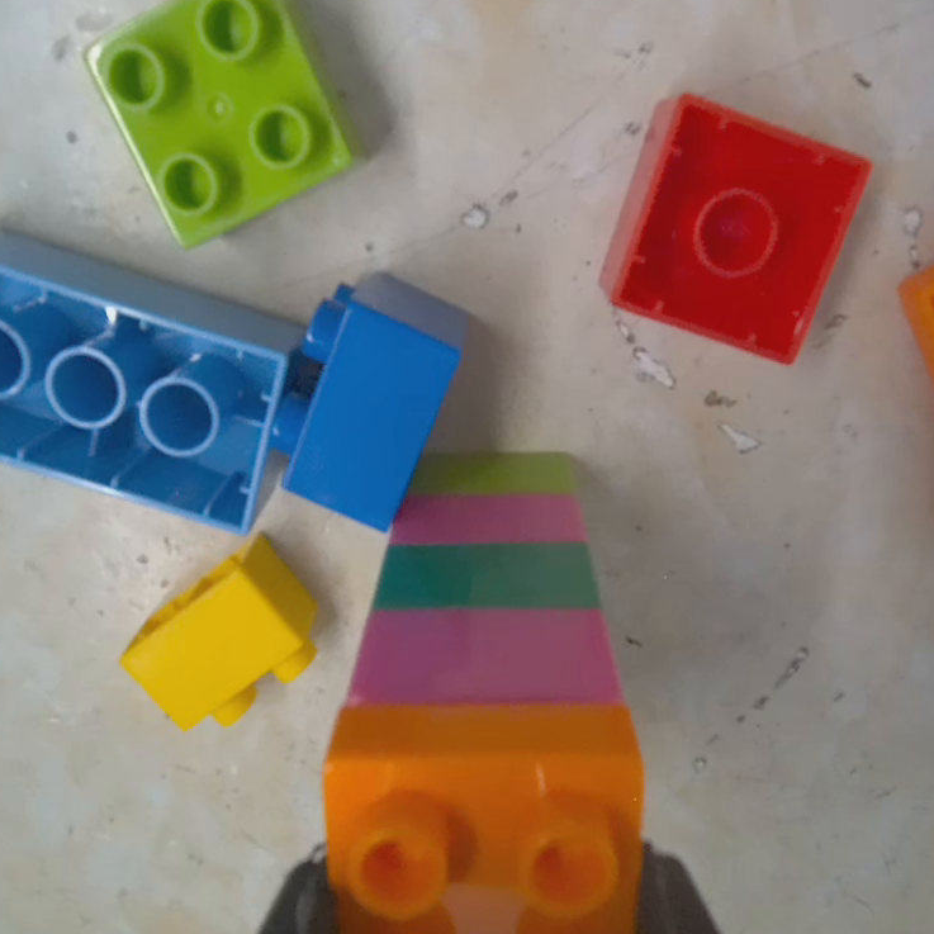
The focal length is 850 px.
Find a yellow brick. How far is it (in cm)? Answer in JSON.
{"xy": [226, 634], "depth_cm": 16.4}
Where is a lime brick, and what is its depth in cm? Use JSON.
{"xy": [209, 79], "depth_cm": 13.4}
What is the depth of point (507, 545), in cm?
12.8
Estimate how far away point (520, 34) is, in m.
0.150
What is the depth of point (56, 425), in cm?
15.6
